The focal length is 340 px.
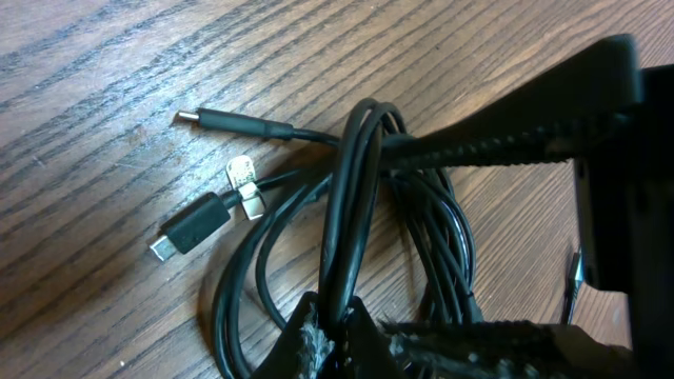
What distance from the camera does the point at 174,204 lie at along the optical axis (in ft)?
0.394

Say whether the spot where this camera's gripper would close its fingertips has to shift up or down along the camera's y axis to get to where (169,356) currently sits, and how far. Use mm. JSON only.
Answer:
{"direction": "down", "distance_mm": 24}

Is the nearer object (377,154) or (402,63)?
(377,154)

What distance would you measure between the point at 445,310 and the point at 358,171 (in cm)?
12.3

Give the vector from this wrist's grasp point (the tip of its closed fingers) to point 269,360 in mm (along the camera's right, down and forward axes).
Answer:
(-11, -4, -36)

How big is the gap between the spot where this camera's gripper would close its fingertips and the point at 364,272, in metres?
0.070

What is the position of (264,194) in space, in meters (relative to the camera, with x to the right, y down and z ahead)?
(-0.029, 0.002, 0.137)

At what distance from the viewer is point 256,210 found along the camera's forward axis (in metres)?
0.134

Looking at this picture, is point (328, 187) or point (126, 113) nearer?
point (126, 113)

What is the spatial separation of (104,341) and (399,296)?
0.125 m

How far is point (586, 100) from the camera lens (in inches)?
3.34

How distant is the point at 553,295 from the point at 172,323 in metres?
0.261

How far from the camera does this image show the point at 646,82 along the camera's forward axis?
8.0cm

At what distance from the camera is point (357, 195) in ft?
0.284

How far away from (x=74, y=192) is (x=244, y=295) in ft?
0.219

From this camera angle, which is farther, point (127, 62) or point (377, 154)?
point (127, 62)

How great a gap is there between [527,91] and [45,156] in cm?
14.2

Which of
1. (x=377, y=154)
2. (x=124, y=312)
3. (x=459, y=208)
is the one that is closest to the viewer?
(x=377, y=154)

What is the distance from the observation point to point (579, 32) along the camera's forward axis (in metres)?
0.281

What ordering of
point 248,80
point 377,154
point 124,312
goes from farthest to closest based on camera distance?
point 248,80 → point 124,312 → point 377,154

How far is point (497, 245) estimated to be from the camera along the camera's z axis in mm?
219

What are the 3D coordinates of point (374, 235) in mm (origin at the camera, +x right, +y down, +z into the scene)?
(18, 22, 167)

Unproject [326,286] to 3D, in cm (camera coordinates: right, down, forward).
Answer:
(-0.3, 2.3, 8.1)

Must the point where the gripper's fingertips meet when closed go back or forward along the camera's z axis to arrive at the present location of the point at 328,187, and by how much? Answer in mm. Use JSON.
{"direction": "forward", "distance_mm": 47}

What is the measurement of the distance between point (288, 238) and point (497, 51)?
18.4 centimetres

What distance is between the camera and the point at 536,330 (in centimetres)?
12.1

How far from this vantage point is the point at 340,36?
158mm
